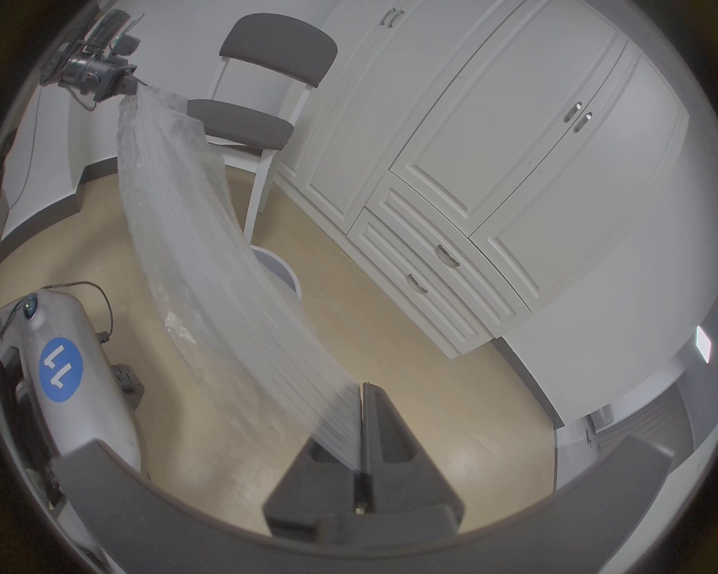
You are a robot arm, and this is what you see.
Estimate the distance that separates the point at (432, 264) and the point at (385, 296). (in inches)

About 11.1 inches apart.

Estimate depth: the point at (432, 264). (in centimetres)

74.0 centimetres or so.

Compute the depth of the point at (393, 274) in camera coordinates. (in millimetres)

The camera is 866 millimetres from the point at (393, 274).

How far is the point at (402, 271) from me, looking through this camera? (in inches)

About 32.9 inches from the camera.

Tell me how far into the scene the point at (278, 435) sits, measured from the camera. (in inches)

It's roughly 15.0 inches from the lens.

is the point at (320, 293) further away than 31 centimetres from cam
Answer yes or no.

Yes.

